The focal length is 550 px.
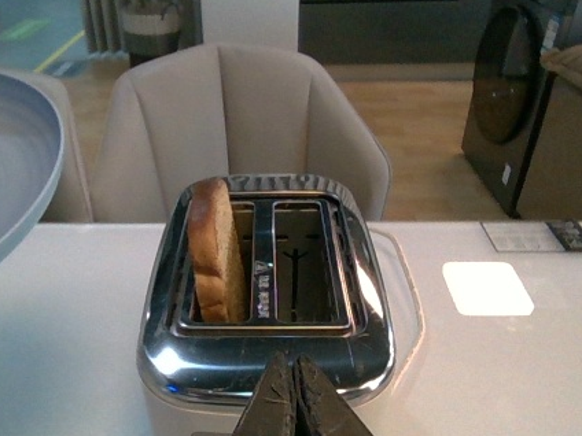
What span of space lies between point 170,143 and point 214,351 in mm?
661

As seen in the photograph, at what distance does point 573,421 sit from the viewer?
1.666ft

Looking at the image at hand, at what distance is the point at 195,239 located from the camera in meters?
0.343

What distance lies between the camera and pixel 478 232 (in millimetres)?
773

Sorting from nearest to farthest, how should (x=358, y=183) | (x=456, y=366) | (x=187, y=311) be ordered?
(x=187, y=311)
(x=456, y=366)
(x=358, y=183)

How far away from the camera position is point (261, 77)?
0.943 m

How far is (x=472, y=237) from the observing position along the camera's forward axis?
75.9 cm

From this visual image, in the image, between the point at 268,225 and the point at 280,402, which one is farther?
the point at 268,225

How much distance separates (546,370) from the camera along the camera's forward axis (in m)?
0.558

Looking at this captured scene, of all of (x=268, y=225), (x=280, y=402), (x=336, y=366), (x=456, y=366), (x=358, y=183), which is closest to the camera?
(x=280, y=402)

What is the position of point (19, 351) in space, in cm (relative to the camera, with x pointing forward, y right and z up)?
(54.7, -28.7, -14.1)

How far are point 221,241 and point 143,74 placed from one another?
24.31 inches

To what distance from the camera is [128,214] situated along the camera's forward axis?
84.4 centimetres

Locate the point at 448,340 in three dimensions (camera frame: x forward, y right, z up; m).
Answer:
(0.588, 0.166, -0.131)

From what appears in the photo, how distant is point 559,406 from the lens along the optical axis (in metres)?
0.522

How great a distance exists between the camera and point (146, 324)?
32.2 centimetres

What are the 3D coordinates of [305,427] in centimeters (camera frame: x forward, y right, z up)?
(8.0, 0.2, -3.1)

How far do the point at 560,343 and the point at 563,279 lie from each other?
121 millimetres

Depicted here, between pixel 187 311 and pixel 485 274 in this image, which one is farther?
pixel 485 274

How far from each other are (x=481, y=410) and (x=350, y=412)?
48.5 centimetres

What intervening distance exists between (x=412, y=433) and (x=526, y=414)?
0.112 metres

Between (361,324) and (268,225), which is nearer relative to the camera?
(361,324)

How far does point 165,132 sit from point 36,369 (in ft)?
1.573
